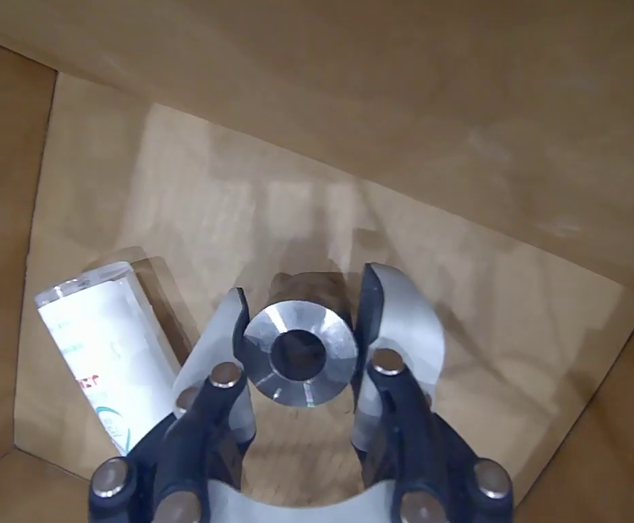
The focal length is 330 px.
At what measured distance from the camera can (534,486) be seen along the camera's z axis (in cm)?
16.1

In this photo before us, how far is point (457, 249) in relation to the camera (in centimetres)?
14.6

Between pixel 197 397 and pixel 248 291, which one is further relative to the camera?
pixel 248 291

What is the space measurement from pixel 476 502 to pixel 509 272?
4.29 inches

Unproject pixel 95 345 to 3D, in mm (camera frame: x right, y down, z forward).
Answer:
(-88, 34, 129)

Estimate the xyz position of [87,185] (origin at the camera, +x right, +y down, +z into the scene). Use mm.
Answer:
(-111, -36, 159)

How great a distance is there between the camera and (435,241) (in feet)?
0.481

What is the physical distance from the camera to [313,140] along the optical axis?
0.118 meters

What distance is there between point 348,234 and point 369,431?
8.6cm

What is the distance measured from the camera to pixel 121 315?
0.134m

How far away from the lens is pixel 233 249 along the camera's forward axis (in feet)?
0.513

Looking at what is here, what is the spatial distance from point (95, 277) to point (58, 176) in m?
0.063

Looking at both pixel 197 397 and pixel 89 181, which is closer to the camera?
pixel 197 397

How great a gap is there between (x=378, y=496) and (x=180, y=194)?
5.59 inches

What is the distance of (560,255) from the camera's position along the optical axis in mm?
140

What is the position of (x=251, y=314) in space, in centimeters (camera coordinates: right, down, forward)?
(-3.2, 2.6, 16.1)

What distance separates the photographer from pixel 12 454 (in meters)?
0.192

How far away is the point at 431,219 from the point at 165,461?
12.8cm

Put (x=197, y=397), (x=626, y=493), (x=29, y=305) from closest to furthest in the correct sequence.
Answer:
(x=197, y=397) < (x=626, y=493) < (x=29, y=305)

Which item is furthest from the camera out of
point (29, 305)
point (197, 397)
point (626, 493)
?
point (29, 305)

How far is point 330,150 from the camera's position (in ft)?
0.407
